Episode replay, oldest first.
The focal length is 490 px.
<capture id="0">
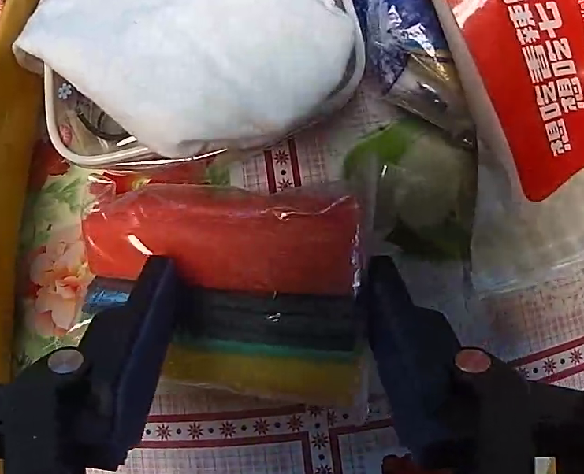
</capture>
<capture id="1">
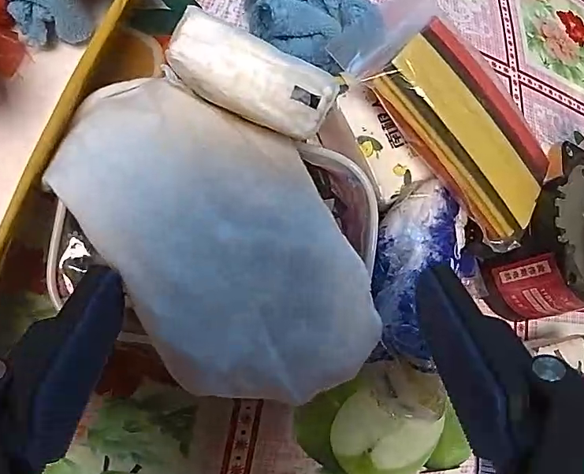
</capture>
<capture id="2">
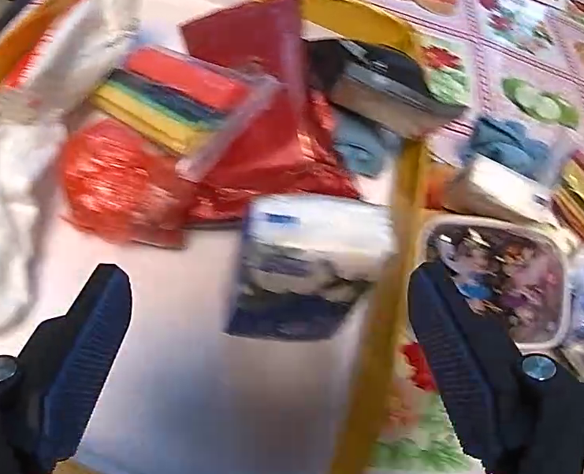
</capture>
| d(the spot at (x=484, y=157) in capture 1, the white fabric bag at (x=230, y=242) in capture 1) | 9.6cm |
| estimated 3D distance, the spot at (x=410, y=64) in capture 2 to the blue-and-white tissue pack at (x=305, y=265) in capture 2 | 13.2cm |
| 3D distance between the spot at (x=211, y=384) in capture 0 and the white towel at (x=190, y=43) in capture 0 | 8.5cm |
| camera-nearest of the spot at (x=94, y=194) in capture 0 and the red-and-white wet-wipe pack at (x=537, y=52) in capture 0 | the red-and-white wet-wipe pack at (x=537, y=52) in capture 0 |
